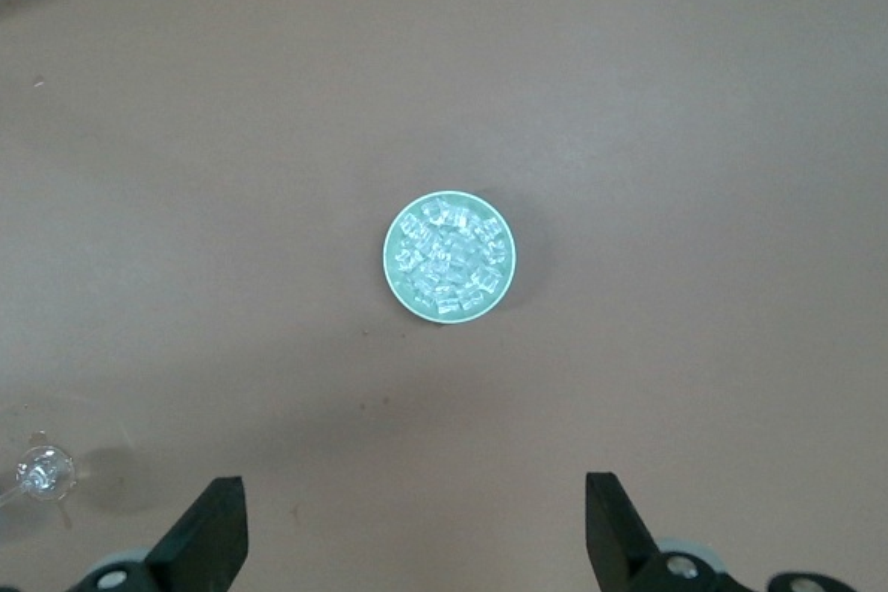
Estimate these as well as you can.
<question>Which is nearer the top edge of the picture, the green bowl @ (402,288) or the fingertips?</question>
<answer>The green bowl @ (402,288)</answer>
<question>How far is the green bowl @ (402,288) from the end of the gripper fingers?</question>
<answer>About 0.441 m</answer>
